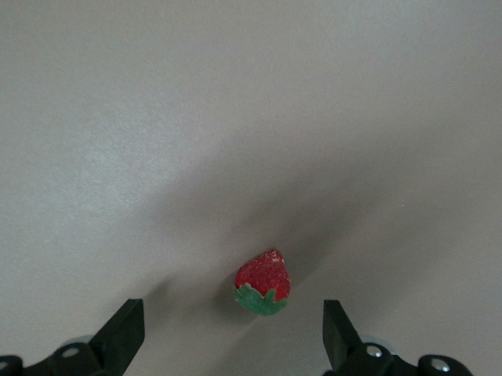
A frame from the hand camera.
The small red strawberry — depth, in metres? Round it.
0.16 m
